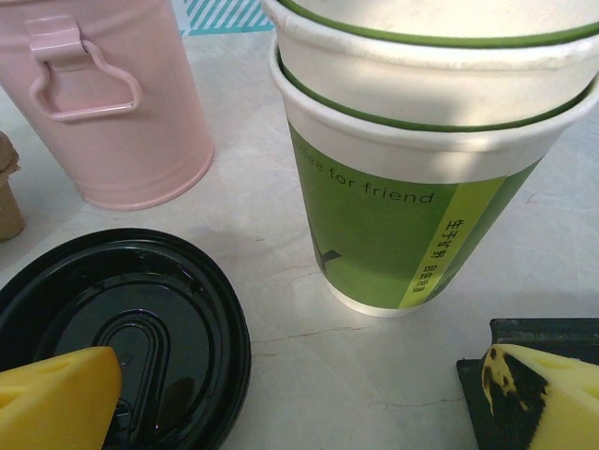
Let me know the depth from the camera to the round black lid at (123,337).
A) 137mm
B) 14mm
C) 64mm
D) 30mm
A

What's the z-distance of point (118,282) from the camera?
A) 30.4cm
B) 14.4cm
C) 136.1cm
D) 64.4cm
B

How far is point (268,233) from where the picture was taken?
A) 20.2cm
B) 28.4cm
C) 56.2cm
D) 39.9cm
A

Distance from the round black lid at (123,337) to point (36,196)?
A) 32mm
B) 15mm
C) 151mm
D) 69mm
C

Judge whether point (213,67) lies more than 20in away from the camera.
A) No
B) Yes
A

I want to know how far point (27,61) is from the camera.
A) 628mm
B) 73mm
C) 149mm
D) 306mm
C

